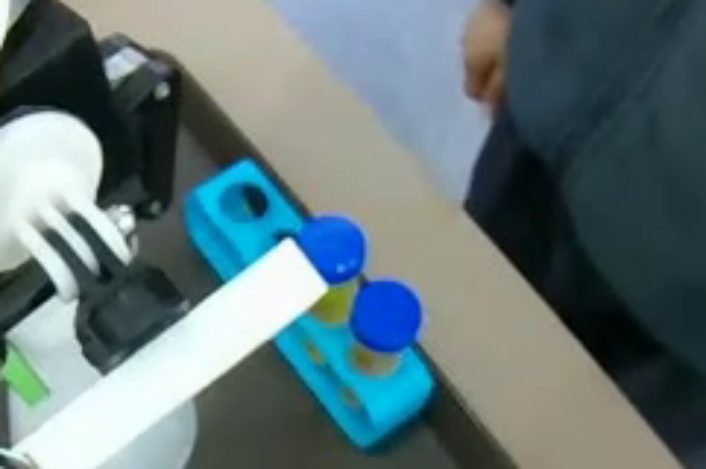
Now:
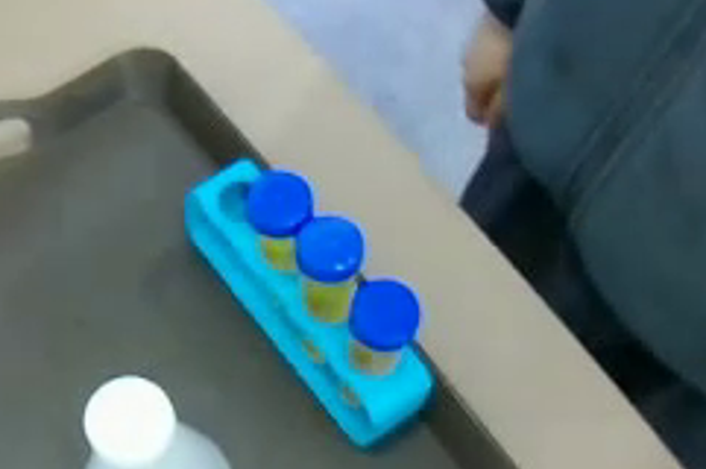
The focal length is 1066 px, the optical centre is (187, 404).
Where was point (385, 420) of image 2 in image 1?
[386, 421]
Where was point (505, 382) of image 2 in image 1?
[506, 384]
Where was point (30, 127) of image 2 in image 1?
hidden
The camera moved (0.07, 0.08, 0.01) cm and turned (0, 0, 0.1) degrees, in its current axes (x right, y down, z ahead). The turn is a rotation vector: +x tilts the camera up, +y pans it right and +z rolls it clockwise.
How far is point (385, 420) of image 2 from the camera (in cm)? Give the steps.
In image 1: (386, 421)
Lens distortion: small
Corrected for the turn = (386, 421) rotated by (0, 0, -0.1) degrees = (386, 421)
Disparity in x = 386 - 385 = 1 px, too small to triangulate
Estimated depth ≈ 54.9 cm
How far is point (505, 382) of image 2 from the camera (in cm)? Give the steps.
In image 1: (506, 384)
Lens distortion: too large to triangulate
Estimated depth ≈ 60.0 cm
